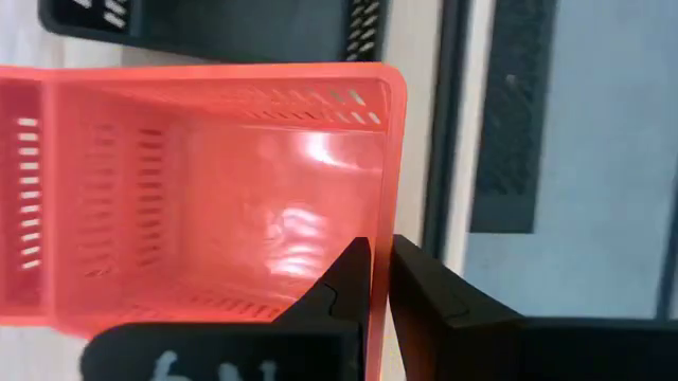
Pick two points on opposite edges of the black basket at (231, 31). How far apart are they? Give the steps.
Actual size: about 15.2 cm
Edge pixels: (51, 31), (382, 31)
Size in pixels = 382 - 51 = 331 px
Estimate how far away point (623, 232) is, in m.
1.306
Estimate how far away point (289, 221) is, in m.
0.188
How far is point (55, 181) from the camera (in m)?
0.143
